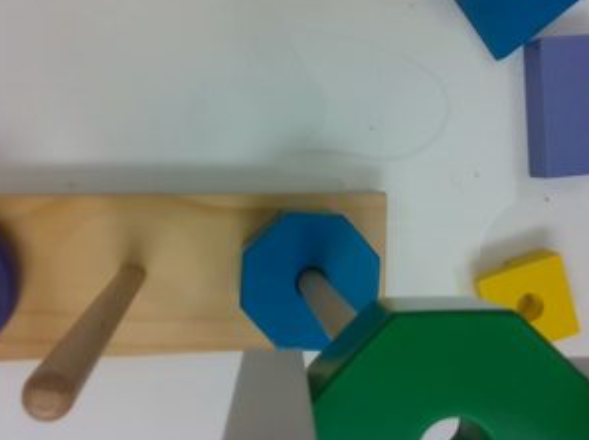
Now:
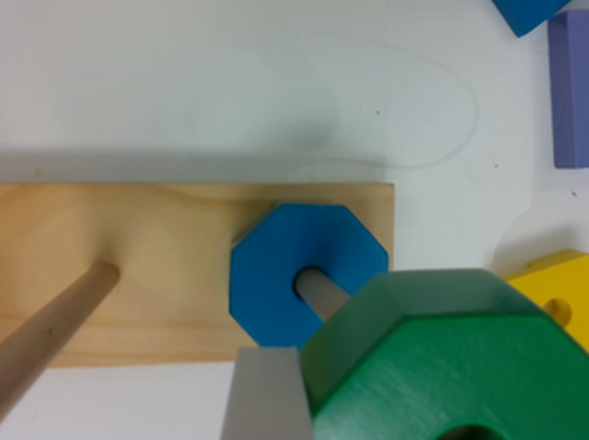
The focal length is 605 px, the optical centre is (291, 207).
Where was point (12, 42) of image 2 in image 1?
[48, 70]
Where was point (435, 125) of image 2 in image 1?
[423, 139]
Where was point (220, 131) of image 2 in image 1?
[232, 146]
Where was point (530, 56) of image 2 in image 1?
[507, 77]
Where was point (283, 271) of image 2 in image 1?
[289, 271]
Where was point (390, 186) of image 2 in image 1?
[383, 194]
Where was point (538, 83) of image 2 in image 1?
[514, 102]
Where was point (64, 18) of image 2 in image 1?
[93, 48]
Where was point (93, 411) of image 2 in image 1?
[121, 395]
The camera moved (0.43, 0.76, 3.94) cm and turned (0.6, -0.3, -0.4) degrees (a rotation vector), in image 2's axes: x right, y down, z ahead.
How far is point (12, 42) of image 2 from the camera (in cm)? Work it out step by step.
Match in image 1: (48, 70)
Lens distortion: small
Corrected for the turn = (48, 70) rotated by (-0.6, 0.3, 0.4) degrees = (53, 75)
Parallax in x = 53 - 12 = 41 px
Pixels from centre = 53 - 291 = -238 px
Depth = (focal length × move right - pixels from centre × move ahead) / parallax = (605 × 0.43 - (-238) × 3.94) / 41 = (260.15 - (-937.72)) / 41 = 1197.87 / 41 = 29.2 cm
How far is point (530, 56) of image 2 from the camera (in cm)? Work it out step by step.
Match in image 1: (507, 77)
Lens distortion: small
Corrected for the turn = (507, 77) rotated by (-0.6, 0.3, 0.4) degrees = (511, 85)
Parallax in y = 85 - 56 = 29 px
Pixels from centre = 85 - 207 = -122 px
Depth = (focal length × move down - pixels from centre × move ahead) / parallax = (605 × 0.76 - (-122) × 3.94) / 29 = (459.8 - (-480.68)) / 29 = 940.48 / 29 = 32.4 cm
